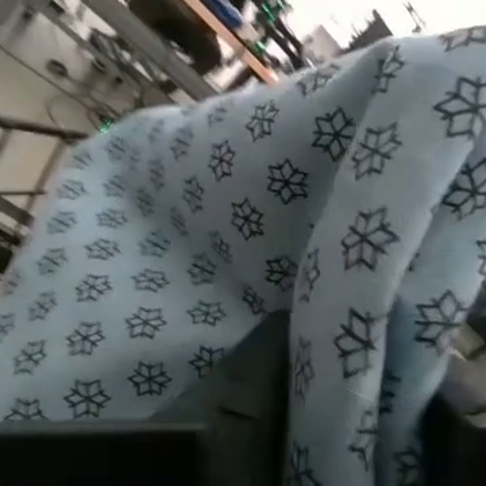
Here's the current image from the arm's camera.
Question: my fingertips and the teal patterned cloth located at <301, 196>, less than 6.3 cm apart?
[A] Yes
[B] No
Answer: [A]

